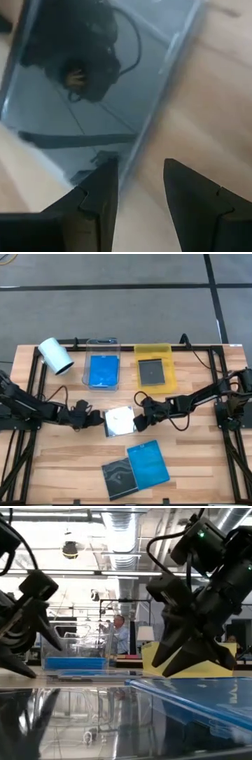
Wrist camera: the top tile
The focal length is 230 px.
Operator: Is the case at (98, 91) less than 2.8 cm from where the fingers end? (yes/no)
Robot: No
